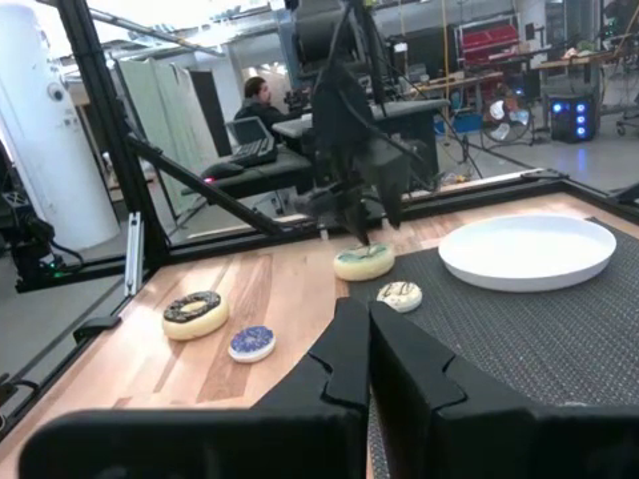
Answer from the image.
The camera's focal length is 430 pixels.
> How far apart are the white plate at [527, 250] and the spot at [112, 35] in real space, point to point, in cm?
Approximately 391.2 centimeters.
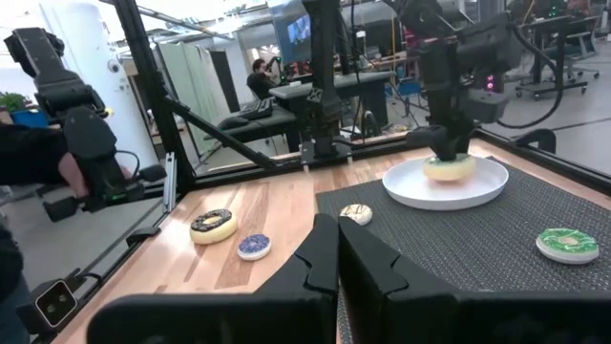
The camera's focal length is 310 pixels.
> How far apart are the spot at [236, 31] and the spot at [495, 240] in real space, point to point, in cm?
Approximately 400.7 centimeters.
